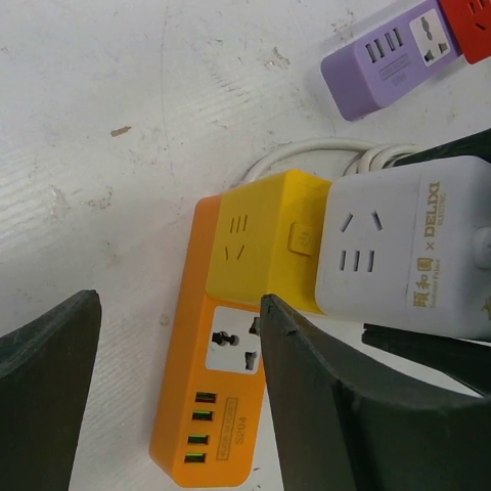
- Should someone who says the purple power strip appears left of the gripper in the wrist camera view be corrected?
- yes
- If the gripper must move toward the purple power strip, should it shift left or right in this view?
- right
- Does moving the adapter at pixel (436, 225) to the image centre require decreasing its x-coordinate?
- yes
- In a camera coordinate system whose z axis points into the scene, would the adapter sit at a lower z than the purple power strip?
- yes
